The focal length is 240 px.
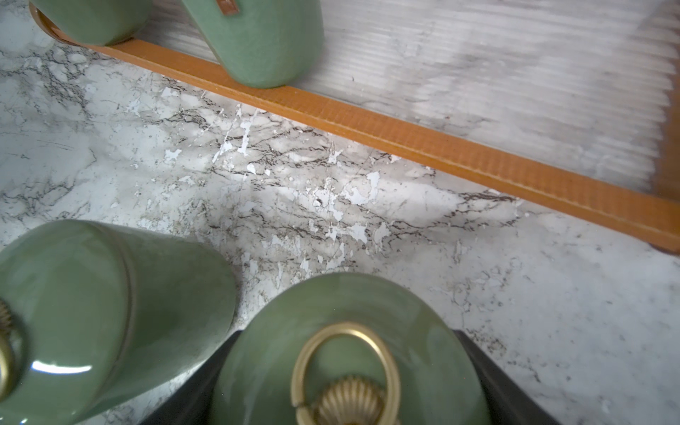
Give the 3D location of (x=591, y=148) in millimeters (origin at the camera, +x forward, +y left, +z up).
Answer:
(144, -152, 35)

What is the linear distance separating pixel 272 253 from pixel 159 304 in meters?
0.070

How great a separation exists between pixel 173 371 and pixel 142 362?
30mm

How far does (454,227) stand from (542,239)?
4.8 centimetres

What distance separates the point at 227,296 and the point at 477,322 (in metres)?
0.146

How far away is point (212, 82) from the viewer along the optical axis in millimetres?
171

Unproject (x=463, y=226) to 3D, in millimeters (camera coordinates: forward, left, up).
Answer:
(146, -75, -9)

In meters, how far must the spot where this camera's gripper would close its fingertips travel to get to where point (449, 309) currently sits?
0.071

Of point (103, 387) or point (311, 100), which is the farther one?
point (311, 100)

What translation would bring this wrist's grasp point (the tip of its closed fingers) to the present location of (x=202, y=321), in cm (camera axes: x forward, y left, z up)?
(3.0, 7.8, -0.3)

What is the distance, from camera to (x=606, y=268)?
129 millimetres

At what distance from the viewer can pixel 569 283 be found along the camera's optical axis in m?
0.131

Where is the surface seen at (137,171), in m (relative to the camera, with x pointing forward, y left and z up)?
(0.194, 0.167, 0.030)

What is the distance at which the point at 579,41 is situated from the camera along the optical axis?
16.1cm

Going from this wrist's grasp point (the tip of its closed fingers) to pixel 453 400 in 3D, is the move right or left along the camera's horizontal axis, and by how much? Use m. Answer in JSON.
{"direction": "right", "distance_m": 0.023}

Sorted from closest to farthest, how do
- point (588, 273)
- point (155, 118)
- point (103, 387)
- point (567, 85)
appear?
point (103, 387), point (588, 273), point (567, 85), point (155, 118)

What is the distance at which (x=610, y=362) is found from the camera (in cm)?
12.0

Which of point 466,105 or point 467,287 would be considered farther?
point 466,105

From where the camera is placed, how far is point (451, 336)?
0.068 m

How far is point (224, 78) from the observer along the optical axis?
0.562 feet

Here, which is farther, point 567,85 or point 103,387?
point 567,85

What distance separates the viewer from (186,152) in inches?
7.51

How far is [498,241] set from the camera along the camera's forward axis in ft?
0.462

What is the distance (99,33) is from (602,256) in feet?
1.196

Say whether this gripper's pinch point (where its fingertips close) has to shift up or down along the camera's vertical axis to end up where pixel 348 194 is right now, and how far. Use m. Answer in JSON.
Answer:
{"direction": "up", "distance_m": 0.061}

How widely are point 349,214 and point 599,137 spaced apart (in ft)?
0.521

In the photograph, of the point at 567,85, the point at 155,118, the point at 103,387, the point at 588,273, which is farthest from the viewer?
the point at 155,118
